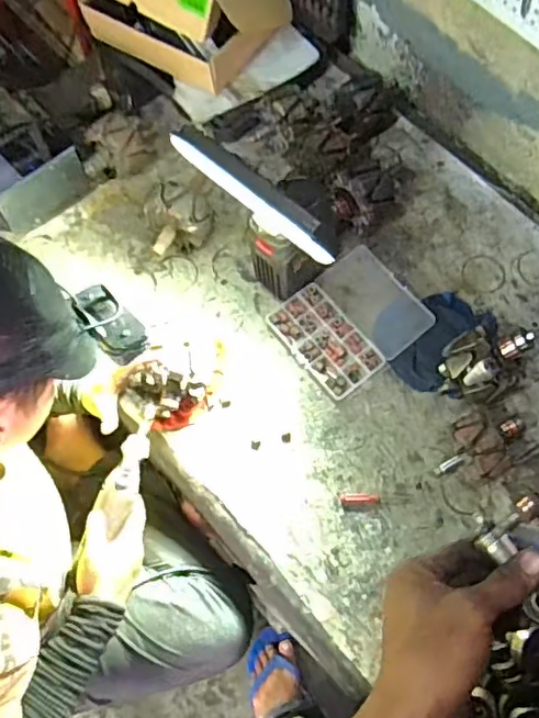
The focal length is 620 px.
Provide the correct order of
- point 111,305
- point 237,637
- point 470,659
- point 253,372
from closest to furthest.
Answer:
point 470,659
point 111,305
point 237,637
point 253,372

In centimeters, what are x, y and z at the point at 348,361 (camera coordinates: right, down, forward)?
(12.2, 0.6, 93.3)

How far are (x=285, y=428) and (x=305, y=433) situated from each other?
0.029 meters

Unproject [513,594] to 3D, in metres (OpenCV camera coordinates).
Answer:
(0.151, 0.145, 0.367)

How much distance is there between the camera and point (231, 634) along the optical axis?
0.850m

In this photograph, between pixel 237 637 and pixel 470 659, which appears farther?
pixel 237 637

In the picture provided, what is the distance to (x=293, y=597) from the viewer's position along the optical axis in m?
0.809

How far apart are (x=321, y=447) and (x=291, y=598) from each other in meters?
0.211

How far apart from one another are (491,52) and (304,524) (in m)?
0.767

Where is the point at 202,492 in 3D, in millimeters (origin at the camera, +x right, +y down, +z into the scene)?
(-91, 190, 881)

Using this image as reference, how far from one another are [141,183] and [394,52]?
512 mm

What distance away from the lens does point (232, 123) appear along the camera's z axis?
1.108m

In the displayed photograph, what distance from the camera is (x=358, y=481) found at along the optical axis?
2.848ft

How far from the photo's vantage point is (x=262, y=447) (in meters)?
0.895

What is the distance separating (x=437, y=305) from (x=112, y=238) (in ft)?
1.761

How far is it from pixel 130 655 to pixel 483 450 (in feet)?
1.794

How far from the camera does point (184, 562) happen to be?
918 mm

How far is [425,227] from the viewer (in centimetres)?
104.3

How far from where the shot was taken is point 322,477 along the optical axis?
877mm

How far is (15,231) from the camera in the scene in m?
1.033

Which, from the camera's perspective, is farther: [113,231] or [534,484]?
[113,231]

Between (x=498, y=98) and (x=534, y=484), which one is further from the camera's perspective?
(x=498, y=98)

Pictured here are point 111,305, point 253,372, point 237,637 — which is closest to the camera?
point 111,305
